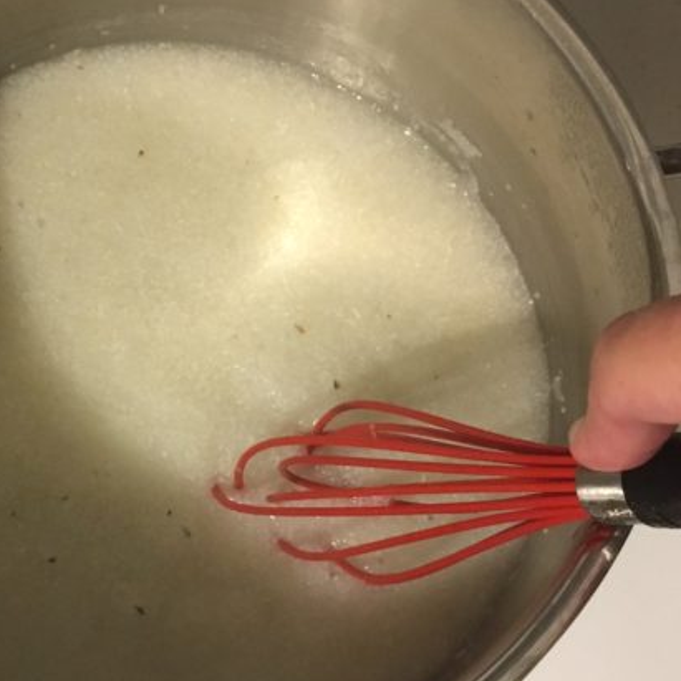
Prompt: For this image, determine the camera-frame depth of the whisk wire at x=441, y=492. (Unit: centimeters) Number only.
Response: 50.4

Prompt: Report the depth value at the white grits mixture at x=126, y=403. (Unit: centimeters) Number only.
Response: 54.6

